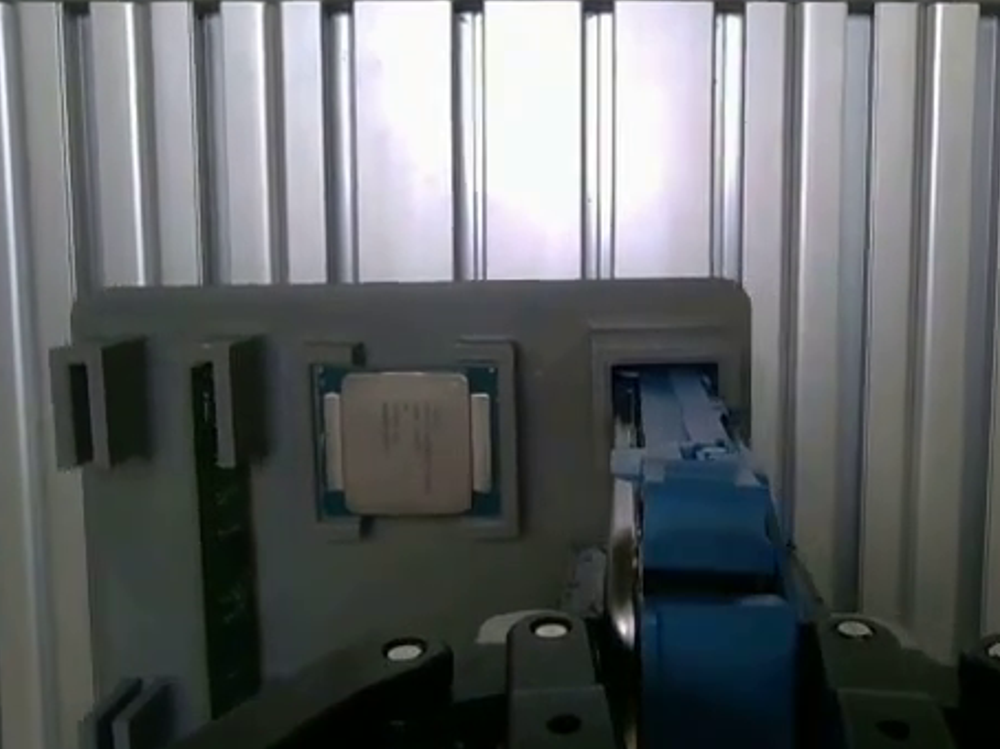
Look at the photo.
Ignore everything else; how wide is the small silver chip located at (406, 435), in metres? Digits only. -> 0.037
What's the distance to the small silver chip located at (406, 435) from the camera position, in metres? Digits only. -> 0.248
